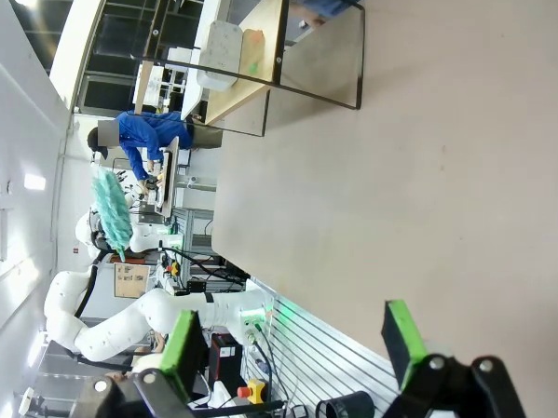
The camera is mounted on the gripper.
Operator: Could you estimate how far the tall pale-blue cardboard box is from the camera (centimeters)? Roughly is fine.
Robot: Not found
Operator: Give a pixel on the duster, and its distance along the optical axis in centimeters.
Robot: (114, 213), 77 centimetres
